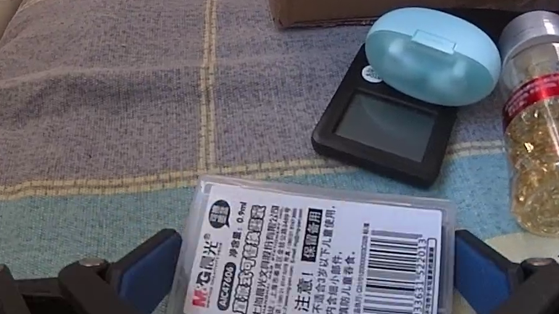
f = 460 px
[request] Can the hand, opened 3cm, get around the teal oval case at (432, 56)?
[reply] No.
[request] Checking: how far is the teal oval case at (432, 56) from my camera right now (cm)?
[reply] 17.8
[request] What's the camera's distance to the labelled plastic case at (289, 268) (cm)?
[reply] 13.3
